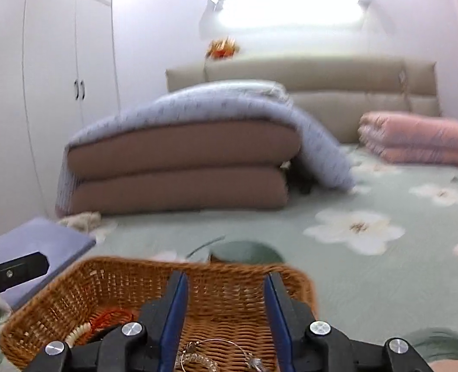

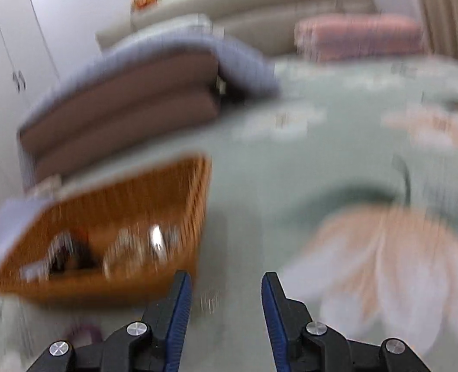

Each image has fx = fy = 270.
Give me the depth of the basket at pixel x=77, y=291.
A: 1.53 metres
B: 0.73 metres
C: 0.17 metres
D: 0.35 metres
C
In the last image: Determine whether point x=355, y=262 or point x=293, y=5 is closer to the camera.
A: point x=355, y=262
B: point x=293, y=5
A
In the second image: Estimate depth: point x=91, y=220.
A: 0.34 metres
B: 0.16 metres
A
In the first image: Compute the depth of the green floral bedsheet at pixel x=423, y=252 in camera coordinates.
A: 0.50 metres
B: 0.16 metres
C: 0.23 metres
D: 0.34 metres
D
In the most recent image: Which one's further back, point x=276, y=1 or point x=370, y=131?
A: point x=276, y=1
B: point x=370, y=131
A
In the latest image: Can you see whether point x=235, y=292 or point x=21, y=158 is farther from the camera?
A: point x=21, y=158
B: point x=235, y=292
A
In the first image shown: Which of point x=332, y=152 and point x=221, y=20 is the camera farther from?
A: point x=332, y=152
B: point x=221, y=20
B
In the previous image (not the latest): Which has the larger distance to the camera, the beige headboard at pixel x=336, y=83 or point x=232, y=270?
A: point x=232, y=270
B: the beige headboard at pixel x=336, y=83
B
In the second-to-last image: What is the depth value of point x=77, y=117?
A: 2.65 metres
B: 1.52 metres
B
